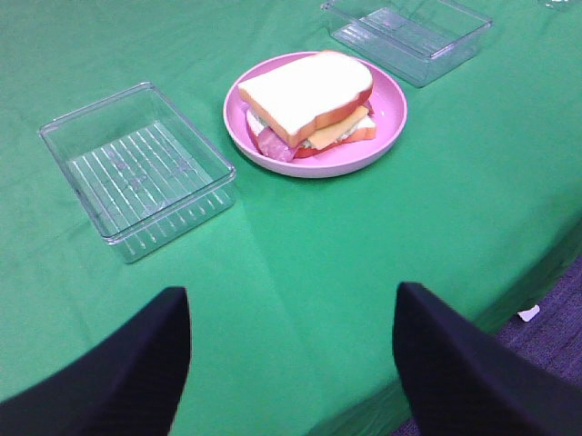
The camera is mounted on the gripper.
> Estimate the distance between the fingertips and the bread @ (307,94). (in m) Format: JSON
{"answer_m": 0.395}
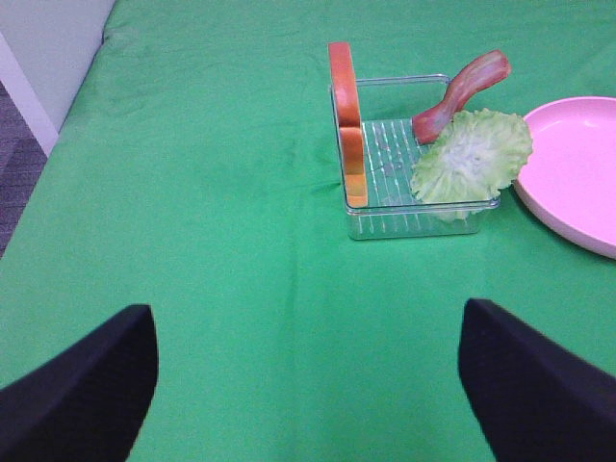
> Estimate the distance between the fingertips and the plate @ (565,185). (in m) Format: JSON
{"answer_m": 0.434}
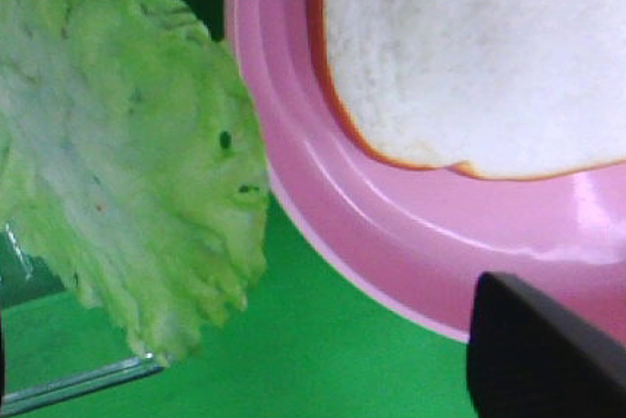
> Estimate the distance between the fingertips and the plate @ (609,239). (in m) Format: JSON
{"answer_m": 0.162}
